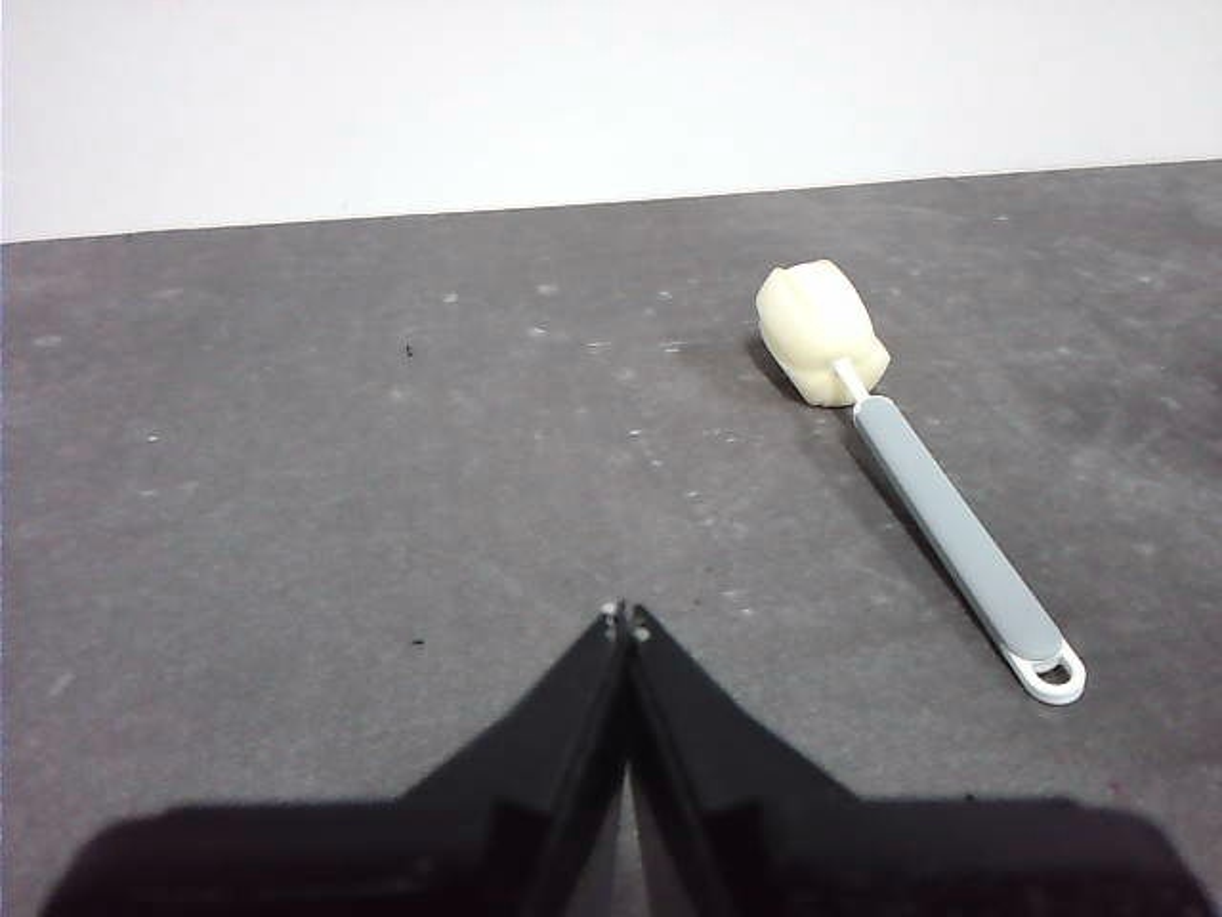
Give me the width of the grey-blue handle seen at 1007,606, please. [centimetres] ~2 centimetres
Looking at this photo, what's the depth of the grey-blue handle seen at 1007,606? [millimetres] ~296 millimetres
